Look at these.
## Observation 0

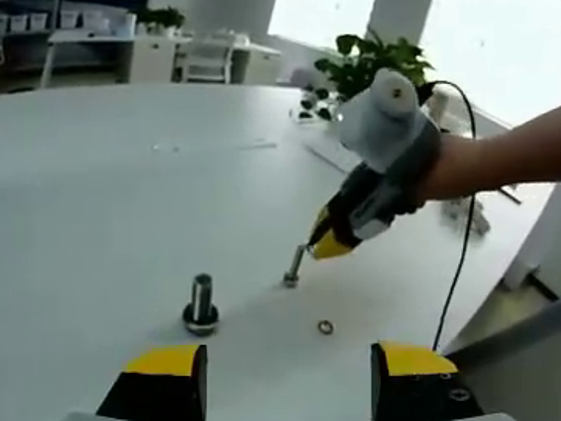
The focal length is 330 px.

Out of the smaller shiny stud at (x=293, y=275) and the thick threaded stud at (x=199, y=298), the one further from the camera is the smaller shiny stud.
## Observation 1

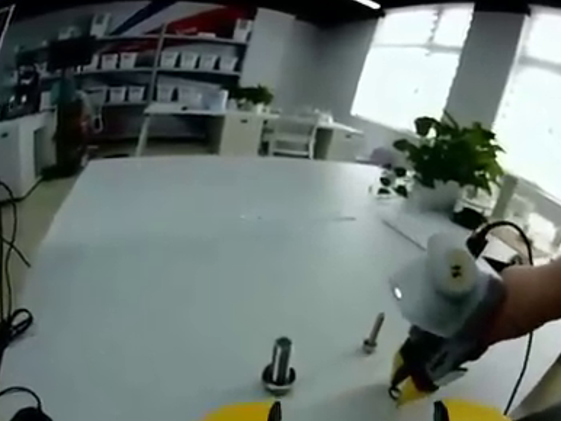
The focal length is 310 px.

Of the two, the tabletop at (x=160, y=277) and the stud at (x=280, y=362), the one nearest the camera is the stud.
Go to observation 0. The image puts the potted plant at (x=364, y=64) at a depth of 99 centimetres.
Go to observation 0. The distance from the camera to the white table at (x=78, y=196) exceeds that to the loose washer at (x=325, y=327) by 9 centimetres.
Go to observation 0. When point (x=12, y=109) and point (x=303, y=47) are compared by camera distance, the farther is point (x=303, y=47).
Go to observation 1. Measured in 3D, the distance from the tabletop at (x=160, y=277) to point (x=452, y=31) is 383 centimetres.
